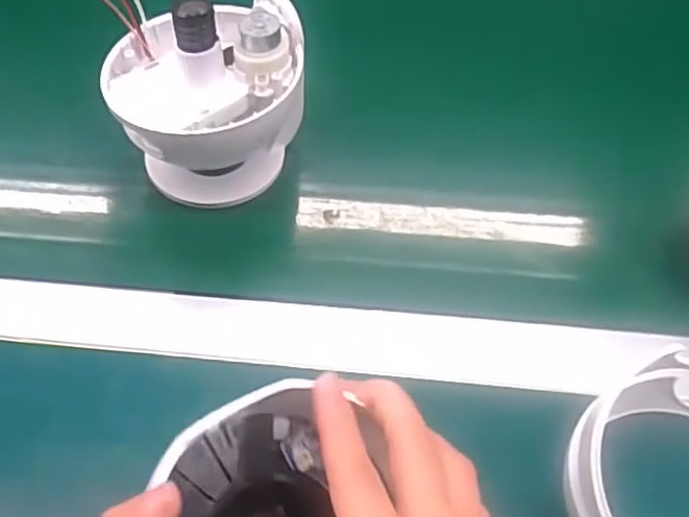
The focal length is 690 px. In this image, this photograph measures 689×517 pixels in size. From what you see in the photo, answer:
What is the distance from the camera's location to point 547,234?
44.1cm

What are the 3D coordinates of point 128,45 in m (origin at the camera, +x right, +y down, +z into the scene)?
(-0.137, -0.133, 0.423)

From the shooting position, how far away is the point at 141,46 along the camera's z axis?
43.4 cm

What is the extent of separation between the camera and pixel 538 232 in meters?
0.442

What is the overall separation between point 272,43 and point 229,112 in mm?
45

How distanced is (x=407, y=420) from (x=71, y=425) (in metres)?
0.189

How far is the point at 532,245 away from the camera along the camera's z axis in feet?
1.434

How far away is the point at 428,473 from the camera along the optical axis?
0.245 m

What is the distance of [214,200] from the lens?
1.491ft

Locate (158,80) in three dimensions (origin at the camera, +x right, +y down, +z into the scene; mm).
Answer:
(-114, -107, 411)

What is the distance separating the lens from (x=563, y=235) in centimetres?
44.2

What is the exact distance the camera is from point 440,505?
0.239 metres

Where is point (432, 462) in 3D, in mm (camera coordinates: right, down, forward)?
(29, 73, 248)

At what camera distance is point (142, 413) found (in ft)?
1.148
